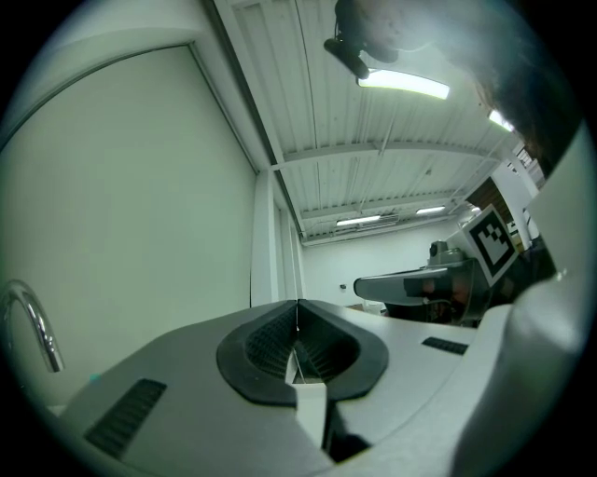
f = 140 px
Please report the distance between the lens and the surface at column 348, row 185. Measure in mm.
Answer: 2440 mm
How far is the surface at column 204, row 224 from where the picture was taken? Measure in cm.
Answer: 71.0 cm
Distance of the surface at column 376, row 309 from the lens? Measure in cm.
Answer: 271.1 cm
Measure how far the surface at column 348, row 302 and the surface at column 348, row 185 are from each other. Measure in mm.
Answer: 2997 mm
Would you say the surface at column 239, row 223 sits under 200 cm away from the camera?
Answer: yes
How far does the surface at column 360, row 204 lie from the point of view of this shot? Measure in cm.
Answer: 278.4 cm
